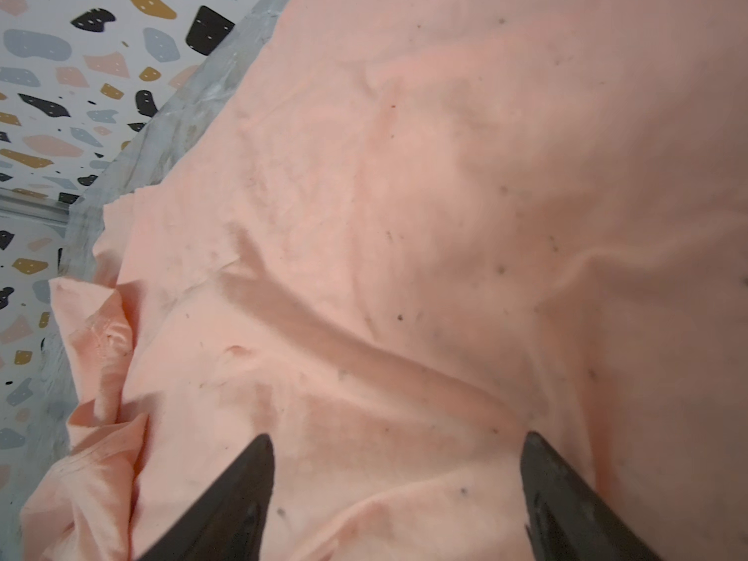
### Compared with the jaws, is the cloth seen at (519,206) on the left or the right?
right

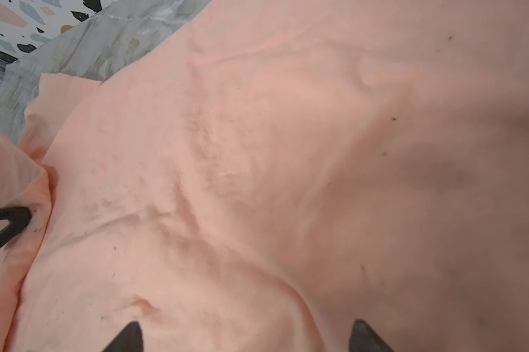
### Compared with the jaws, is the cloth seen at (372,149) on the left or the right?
right

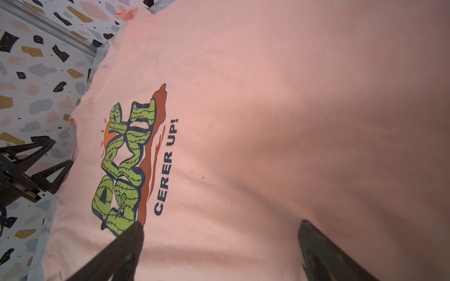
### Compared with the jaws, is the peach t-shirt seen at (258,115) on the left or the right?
right

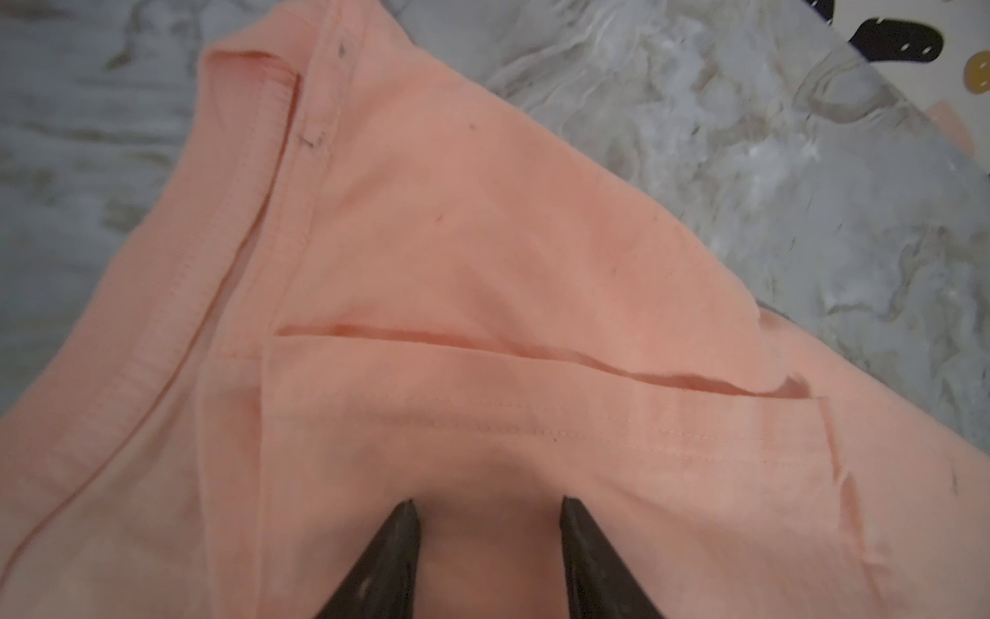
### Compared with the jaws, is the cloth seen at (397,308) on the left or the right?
left

